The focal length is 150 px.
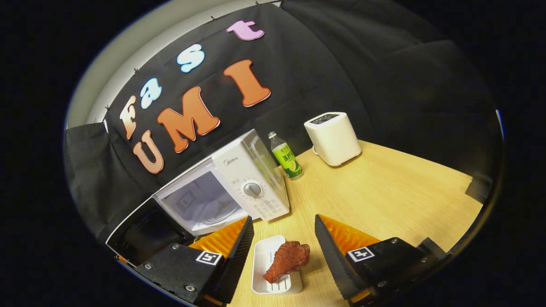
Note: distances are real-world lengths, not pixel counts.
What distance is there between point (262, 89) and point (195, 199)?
2.343 ft

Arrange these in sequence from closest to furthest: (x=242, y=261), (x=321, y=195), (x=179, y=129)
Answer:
(x=242, y=261) → (x=321, y=195) → (x=179, y=129)

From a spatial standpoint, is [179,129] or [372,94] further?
[179,129]

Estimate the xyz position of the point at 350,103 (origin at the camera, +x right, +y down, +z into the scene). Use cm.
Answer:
(45.1, -33.3, 73.0)

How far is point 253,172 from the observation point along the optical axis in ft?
1.038

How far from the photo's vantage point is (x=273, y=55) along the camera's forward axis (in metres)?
0.663

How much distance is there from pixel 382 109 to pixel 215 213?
3.252 feet

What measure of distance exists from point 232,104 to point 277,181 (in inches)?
21.50

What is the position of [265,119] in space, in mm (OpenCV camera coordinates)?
(-39, -199, 755)

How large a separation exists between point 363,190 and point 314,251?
0.195 metres

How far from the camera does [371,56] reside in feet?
1.522

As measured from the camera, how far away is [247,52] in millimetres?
656

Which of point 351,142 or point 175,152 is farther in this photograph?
point 175,152

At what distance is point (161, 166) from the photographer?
0.790m

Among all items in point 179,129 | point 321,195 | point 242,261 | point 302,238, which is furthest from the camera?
point 179,129

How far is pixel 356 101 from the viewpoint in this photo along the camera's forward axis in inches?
28.60

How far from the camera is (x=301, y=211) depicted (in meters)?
0.353

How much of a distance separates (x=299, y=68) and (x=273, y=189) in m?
0.731

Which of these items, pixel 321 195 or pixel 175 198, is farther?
pixel 175 198

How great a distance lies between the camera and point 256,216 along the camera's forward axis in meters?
0.388

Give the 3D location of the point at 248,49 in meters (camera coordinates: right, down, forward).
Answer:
(-0.155, -0.684, 0.650)

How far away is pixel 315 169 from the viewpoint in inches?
20.59

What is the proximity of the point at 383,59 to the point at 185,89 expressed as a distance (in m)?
1.102
